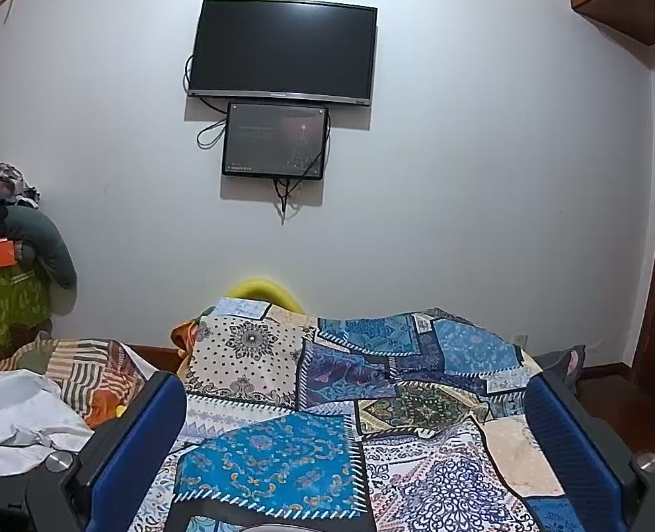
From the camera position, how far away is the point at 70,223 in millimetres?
1546

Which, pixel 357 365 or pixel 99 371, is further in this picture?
pixel 99 371

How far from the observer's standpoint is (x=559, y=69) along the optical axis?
5.223 feet

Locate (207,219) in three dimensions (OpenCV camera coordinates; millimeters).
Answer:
(-494, -187, 1608)

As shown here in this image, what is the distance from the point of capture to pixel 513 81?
1590mm

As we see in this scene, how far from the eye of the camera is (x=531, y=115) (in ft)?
5.330

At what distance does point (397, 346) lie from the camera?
0.985 meters

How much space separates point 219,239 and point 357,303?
63.8cm

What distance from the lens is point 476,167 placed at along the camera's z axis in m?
1.652

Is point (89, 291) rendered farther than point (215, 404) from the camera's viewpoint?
Yes

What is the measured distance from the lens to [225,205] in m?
1.604

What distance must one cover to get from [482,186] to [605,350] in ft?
4.192

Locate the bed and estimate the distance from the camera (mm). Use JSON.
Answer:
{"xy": [262, 449], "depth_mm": 485}

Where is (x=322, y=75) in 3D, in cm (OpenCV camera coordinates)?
(-2.7, -74.3, 146.9)

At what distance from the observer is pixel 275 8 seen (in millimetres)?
1401

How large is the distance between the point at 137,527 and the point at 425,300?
1555mm

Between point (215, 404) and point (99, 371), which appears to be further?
point (99, 371)

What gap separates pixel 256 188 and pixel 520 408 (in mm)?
1262
